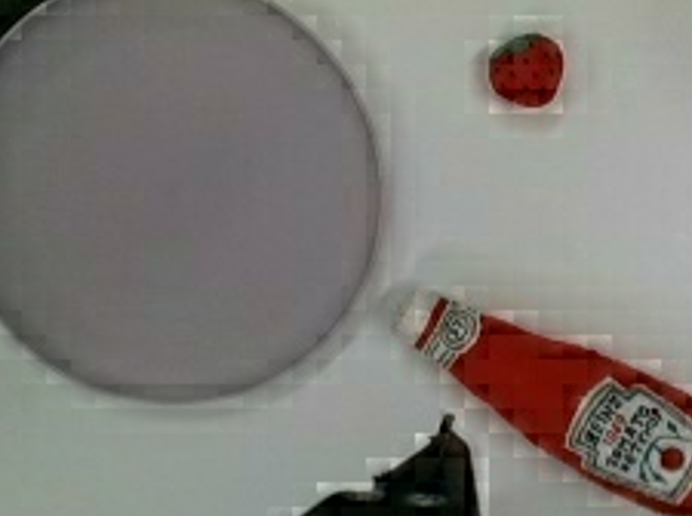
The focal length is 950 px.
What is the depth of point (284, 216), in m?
0.513
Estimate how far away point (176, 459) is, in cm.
52.8
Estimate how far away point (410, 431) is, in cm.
53.2
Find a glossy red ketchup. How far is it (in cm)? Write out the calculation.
Pixel: (601, 413)
Edges: (542, 445), (589, 352)
Apparent size = √((589 - 542)² + (445 - 352)²) = 104 px
Physical size ≈ 5.6 cm
Depth = focal length · physical size / apparent size = 950 · 5.6 / 104 = 51.2 cm
